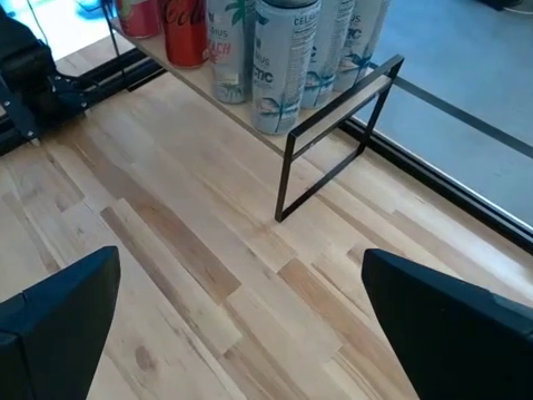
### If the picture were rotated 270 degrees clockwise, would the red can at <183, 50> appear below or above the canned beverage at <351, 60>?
below

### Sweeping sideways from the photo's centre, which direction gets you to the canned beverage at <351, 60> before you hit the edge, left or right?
right

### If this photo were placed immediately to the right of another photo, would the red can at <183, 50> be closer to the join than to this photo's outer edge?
yes

